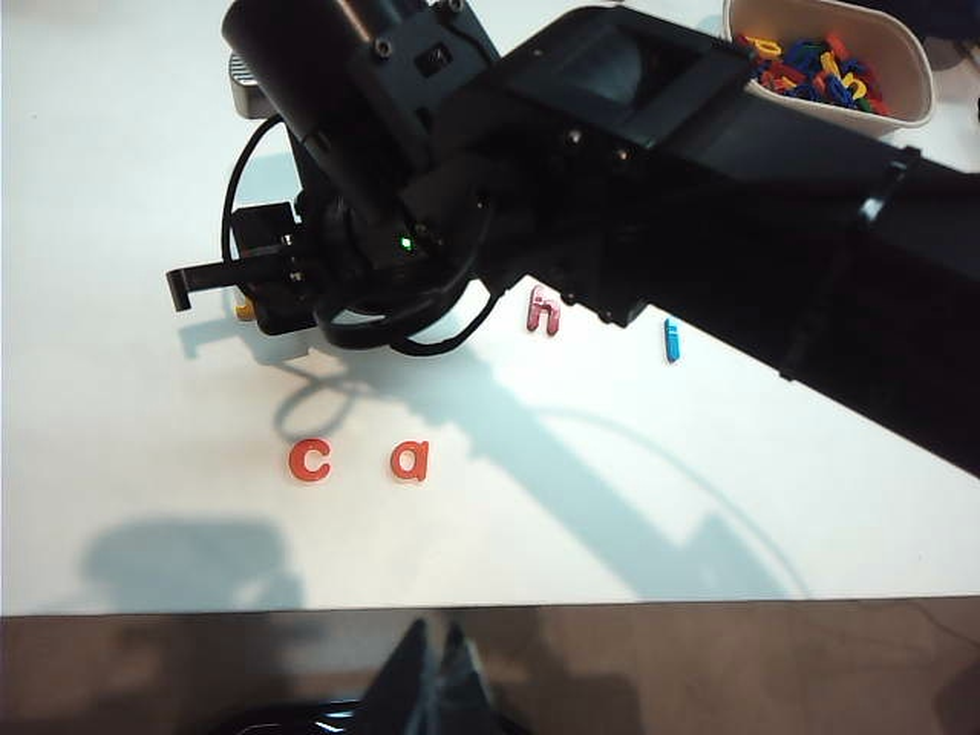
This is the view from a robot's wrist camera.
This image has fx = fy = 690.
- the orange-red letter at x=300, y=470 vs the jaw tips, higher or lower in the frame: Higher.
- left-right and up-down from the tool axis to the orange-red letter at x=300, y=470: Left by 108 millimeters; down by 163 millimeters.
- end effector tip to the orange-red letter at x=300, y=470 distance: 319 millimeters.
